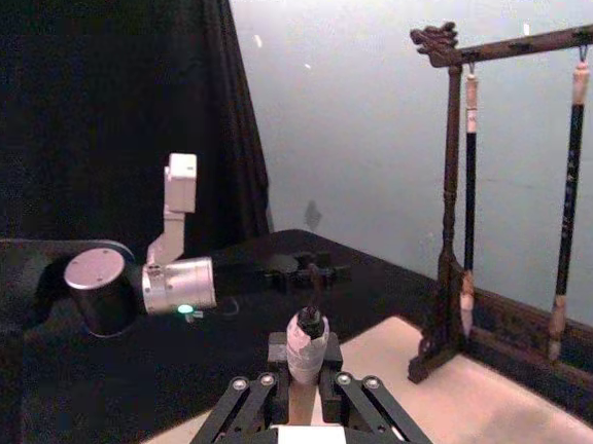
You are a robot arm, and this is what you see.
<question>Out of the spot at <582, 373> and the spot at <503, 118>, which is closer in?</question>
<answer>the spot at <582, 373></answer>
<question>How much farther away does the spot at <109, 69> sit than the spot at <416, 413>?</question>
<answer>44.6 centimetres</answer>
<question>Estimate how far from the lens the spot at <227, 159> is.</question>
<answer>106.1 centimetres</answer>
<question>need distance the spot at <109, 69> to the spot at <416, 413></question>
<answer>87.0 centimetres</answer>
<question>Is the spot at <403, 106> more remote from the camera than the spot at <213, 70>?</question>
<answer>nope</answer>
